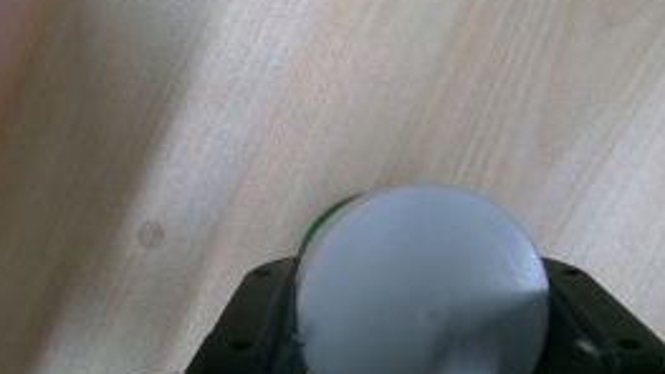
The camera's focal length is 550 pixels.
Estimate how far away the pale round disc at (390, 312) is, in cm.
8.8
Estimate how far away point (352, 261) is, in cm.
8.4
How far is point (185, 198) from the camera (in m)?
0.130
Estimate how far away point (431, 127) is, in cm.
13.7
